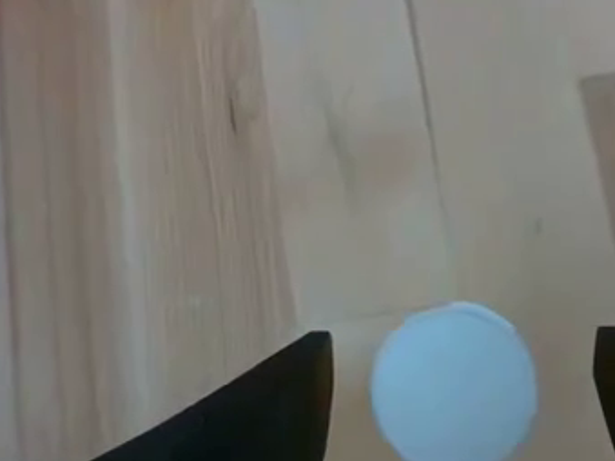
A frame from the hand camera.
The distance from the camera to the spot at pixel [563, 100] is 15.6 centimetres.
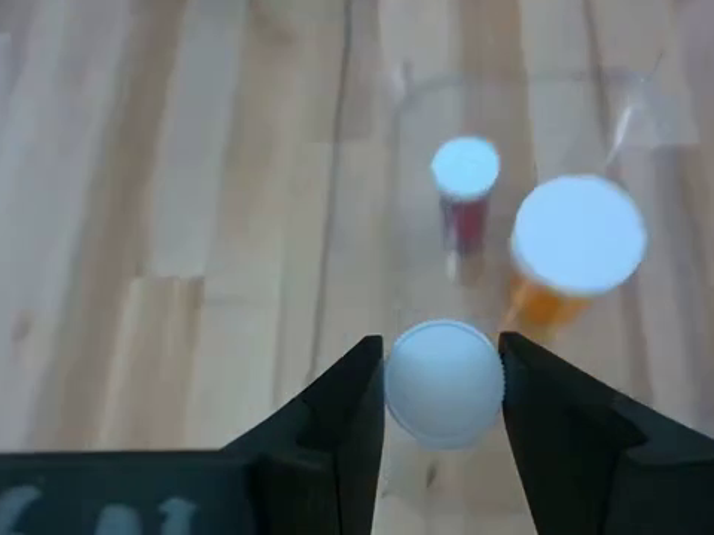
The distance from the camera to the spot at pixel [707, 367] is 20.1 centimetres.
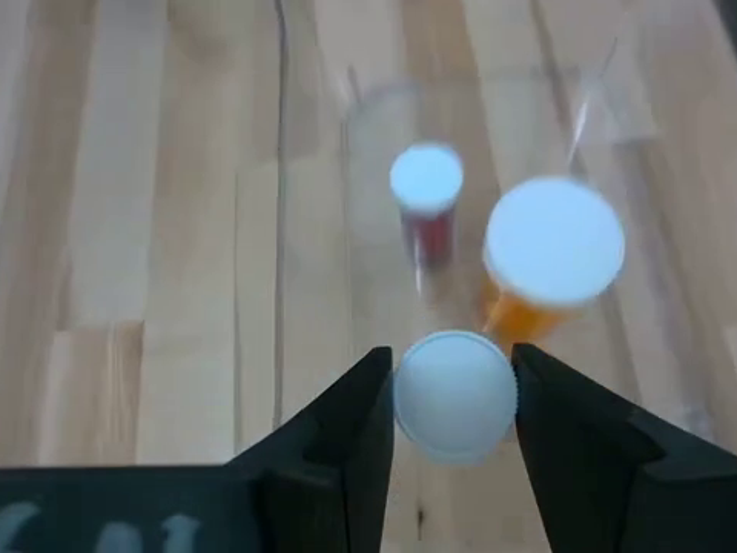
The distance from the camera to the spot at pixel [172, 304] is 24.2 centimetres.
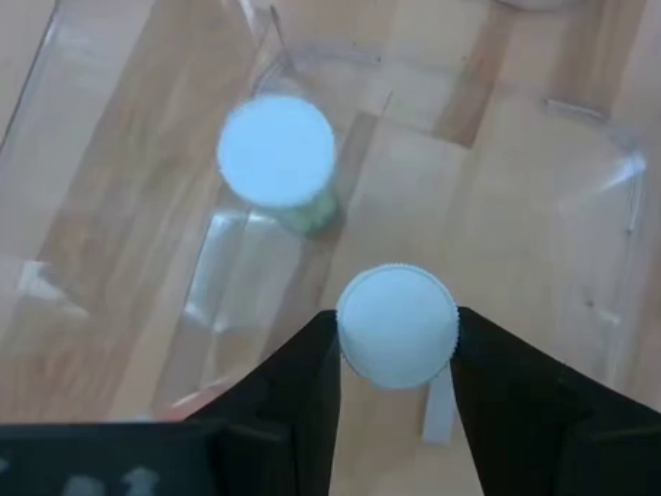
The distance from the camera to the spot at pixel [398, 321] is 9.8 centimetres.
